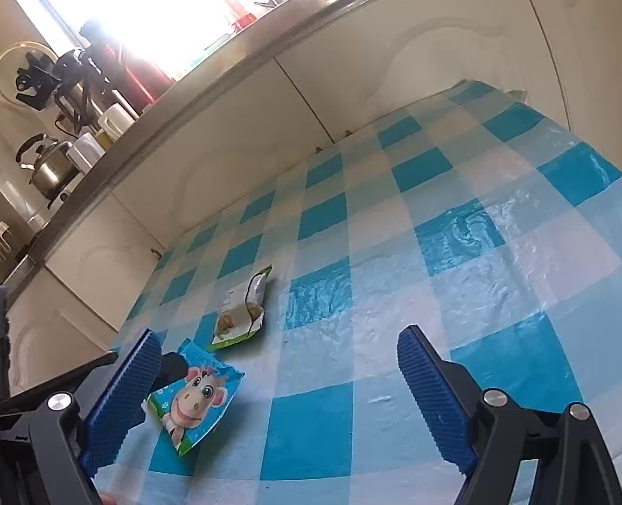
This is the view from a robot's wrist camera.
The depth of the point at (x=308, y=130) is 47.4 centimetres.
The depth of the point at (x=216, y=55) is 38.3 centimetres.
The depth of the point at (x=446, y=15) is 34.6 centimetres.
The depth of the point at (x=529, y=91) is 39.5 centimetres.
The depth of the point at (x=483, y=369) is 13.8 centimetres.
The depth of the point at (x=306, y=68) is 41.4 centimetres.
